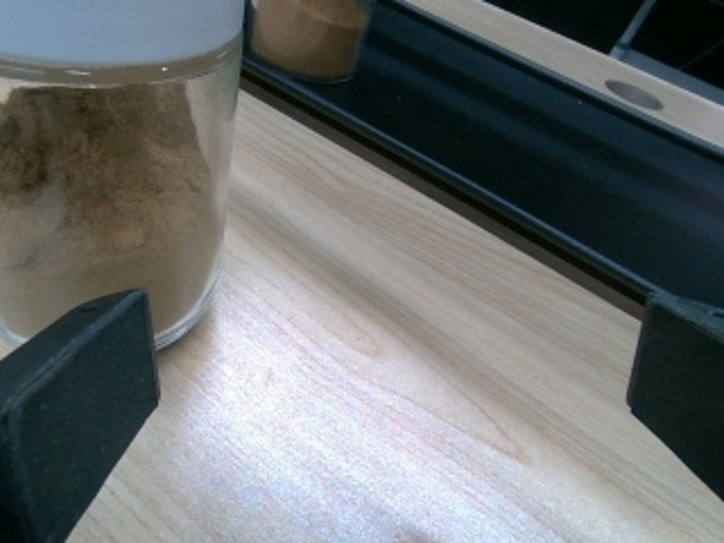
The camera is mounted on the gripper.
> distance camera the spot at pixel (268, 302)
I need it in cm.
14 centimetres
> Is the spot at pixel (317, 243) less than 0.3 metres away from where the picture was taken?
Yes
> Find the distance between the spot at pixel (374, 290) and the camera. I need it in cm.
15 centimetres
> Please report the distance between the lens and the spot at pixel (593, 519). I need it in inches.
5 inches
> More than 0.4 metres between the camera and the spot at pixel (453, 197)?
No
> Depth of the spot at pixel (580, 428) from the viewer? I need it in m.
0.14 metres
